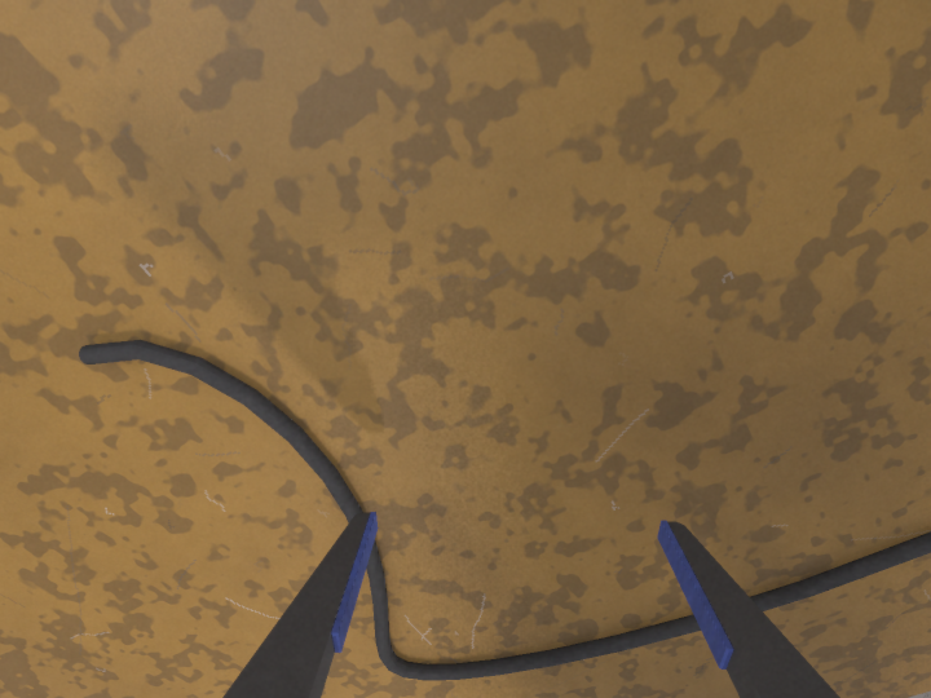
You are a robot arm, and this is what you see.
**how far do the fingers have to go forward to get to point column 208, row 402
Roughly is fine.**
2 centimeters

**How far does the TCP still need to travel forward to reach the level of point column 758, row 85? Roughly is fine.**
3 centimeters

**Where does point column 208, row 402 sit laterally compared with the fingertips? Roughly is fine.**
9 centimeters left

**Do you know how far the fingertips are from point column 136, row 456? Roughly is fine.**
12 centimeters

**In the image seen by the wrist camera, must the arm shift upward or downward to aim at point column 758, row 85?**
up

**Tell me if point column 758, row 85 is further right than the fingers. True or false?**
true

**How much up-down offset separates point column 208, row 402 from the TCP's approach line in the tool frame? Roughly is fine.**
2 centimeters up

